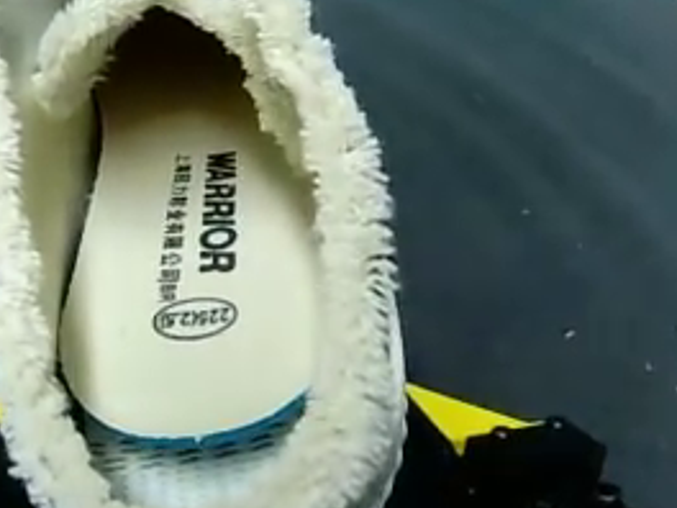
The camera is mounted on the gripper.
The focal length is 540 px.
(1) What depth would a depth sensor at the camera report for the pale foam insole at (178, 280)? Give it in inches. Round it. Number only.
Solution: 4
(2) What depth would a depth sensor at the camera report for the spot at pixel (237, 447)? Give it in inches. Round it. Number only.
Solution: 3
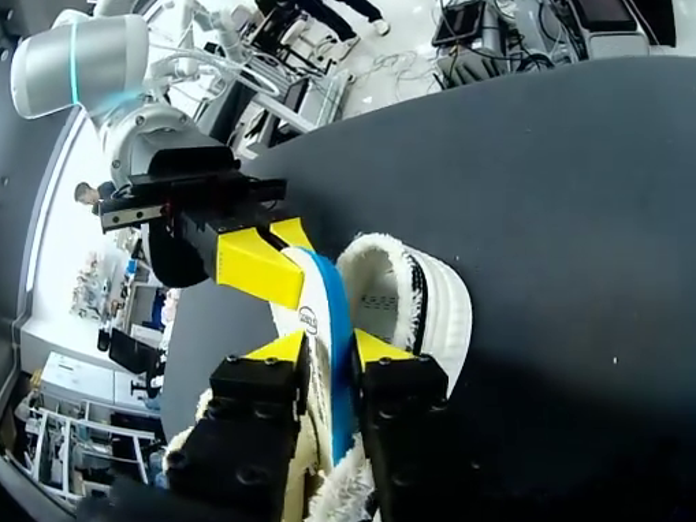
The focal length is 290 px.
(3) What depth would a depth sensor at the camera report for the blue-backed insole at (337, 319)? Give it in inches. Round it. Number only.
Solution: 4
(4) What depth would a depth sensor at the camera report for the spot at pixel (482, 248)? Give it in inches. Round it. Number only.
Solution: 6
